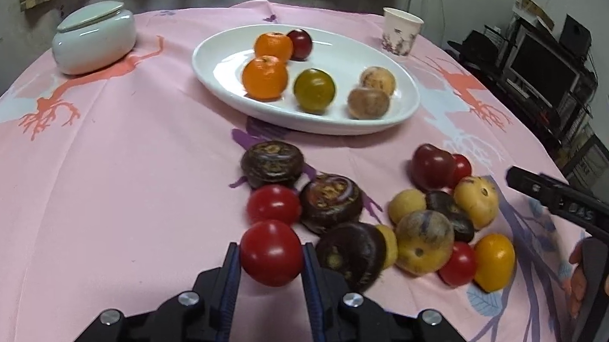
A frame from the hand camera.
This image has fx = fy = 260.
The estimated width of the red tomato at [270, 247] is 3.0 cm.
